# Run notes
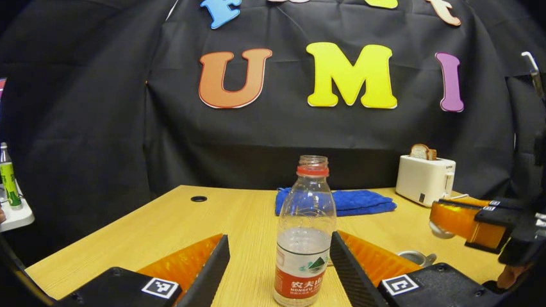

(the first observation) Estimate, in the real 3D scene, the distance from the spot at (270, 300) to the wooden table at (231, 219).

25.9 cm.

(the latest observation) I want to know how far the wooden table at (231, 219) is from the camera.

42.1 cm.

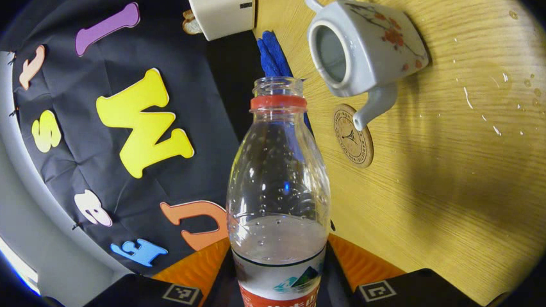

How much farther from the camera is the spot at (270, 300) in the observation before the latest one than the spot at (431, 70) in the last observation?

9.8 cm.

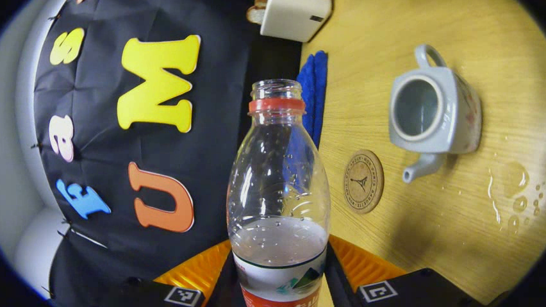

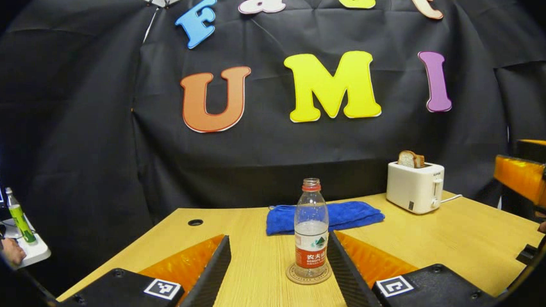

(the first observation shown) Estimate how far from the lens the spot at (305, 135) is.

62.2 cm.

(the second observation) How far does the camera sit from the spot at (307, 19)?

19.7 cm.

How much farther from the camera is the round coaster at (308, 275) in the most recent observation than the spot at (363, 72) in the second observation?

19.6 cm.

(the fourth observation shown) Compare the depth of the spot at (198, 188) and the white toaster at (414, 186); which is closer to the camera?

The white toaster at (414, 186).

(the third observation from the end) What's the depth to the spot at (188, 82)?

51.0 cm.

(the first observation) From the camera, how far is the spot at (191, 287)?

7.2 cm.

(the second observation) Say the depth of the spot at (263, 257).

8.7 cm.

